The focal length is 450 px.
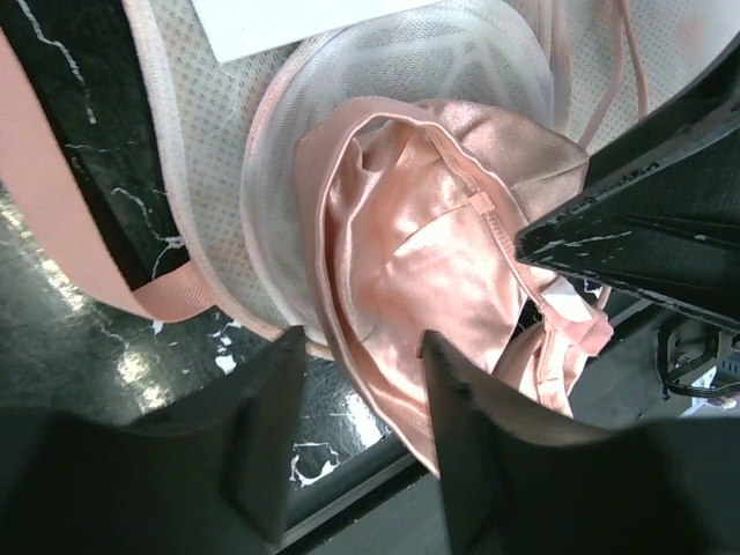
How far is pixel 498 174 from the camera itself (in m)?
0.18

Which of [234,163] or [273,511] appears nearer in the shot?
[273,511]

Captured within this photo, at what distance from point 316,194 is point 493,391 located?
7.5 cm

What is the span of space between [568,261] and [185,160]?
0.14 metres

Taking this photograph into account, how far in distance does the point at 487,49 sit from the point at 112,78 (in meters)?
0.14

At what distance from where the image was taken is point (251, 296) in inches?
6.71

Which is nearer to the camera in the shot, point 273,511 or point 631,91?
point 273,511

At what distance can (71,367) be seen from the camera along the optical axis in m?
0.17

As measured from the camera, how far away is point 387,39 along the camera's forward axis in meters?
0.17

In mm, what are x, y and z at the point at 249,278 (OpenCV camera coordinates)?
(-46, -1, 169)

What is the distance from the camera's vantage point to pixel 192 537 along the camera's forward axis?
0.208ft

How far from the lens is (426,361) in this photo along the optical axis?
148 millimetres

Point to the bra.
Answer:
[428, 231]

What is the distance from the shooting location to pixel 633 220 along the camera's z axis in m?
0.14

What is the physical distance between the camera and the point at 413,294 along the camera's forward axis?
0.19 meters

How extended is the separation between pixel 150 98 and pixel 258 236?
5.7cm

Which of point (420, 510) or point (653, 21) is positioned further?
point (420, 510)

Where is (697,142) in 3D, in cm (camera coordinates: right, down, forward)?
(8.9, -3.8, 12.1)
